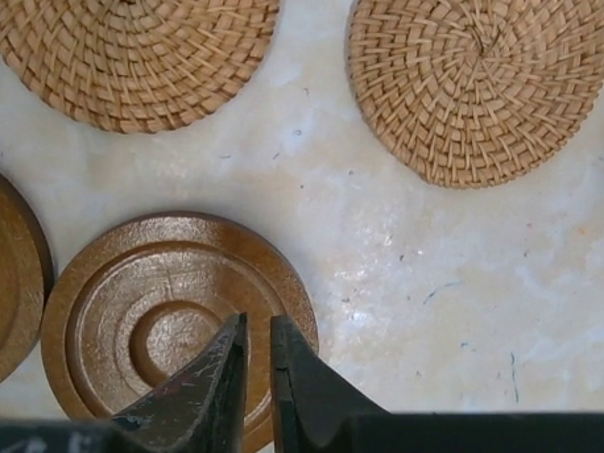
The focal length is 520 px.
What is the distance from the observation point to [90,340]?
7.74 inches

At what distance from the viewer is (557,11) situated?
19.9cm

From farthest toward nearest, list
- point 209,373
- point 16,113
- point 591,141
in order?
point 591,141 → point 16,113 → point 209,373

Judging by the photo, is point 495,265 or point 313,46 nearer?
point 313,46

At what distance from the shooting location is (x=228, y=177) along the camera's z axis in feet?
0.658

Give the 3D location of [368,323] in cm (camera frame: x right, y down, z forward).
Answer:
(2.8, 4.1, 21.9)

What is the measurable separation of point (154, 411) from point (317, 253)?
0.139 metres

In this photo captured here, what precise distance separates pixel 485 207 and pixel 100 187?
153mm

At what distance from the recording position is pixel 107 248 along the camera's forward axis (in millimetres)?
190

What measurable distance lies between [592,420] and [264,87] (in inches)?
6.96

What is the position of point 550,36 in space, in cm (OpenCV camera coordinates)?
(9.3, -7.2, 20.2)

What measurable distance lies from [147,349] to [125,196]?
0.203 ft

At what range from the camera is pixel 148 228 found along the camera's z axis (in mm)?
190

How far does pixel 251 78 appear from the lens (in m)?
0.194

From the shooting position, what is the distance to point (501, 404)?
23.3cm

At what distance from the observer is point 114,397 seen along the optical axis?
0.663ft

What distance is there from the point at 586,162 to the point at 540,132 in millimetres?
26

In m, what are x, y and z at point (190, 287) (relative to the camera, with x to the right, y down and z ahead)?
(-0.043, 0.024, 0.197)

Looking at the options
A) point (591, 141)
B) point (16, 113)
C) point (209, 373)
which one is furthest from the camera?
point (591, 141)

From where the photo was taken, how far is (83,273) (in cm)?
19.0

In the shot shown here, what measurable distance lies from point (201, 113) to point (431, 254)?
108 millimetres

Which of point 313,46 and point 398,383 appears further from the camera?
point 398,383
